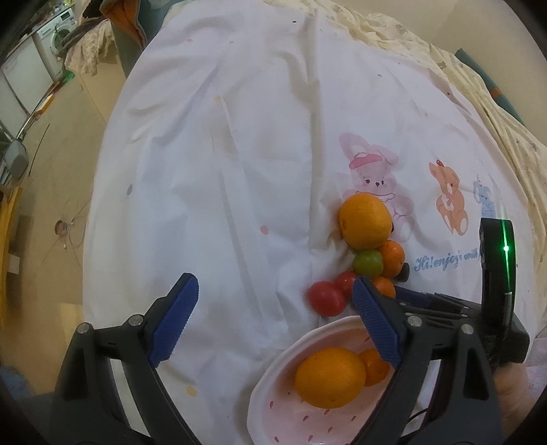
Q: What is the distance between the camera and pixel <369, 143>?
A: Approximately 26.9 cm
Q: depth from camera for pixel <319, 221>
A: Approximately 21.8 cm
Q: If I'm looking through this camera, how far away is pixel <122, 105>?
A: Approximately 18.4 cm
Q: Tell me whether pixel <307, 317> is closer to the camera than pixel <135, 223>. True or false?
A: False
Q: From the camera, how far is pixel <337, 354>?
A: Approximately 14.3 cm
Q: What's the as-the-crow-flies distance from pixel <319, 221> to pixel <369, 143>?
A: Approximately 15.3 cm
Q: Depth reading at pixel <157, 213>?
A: Approximately 16.2 cm
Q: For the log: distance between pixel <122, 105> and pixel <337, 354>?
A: Approximately 35.7 cm
